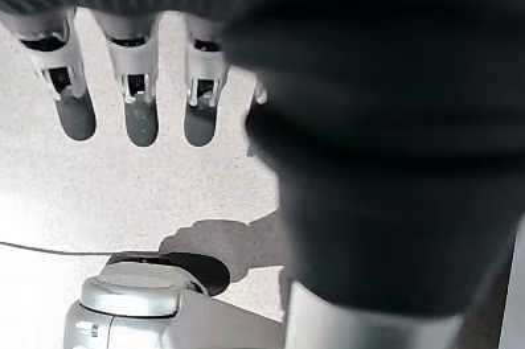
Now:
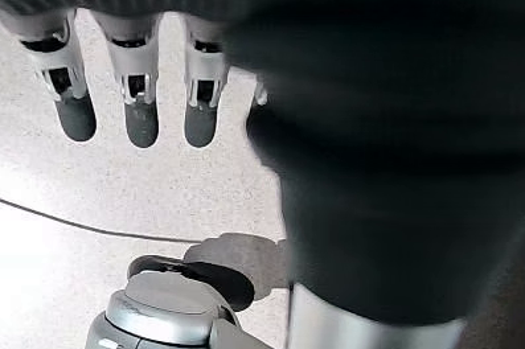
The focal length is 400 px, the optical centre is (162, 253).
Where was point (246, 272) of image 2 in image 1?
[220, 256]
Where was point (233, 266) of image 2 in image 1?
[207, 252]
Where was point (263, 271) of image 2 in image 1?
[236, 252]
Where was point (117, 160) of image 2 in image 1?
[78, 166]
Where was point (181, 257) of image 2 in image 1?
[157, 249]
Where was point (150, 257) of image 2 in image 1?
[124, 255]
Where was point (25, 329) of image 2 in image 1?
[12, 344]
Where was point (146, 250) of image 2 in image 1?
[119, 249]
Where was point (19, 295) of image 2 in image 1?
[1, 311]
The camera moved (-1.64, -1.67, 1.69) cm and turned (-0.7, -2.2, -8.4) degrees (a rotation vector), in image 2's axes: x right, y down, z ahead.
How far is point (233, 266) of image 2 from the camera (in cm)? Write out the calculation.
Same point in image 1: (207, 252)
Lens distortion: small
Corrected for the turn = (207, 252) rotated by (0.7, 2.2, 8.4) degrees = (223, 255)
Disparity in y = 255 - 266 = -11 px
Pixels from centre = 255 - 253 = 2 px
Depth = (focal length * move down - pixels from centre * move ahead) / disparity = (400 * (-1.67) - 2 * 1.69) / (-11) = (-668 - 3.38) / (-11) = -671.38 / (-11) = 61.0 cm
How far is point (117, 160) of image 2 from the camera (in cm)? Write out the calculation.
Same point in image 1: (78, 166)
Lens distortion: small
Corrected for the turn = (78, 166) rotated by (0.7, 2.2, 8.4) degrees = (108, 151)
Disparity in x = 108 - 117 = -9 px, too small to triangulate
Estimated depth: about 60.3 cm
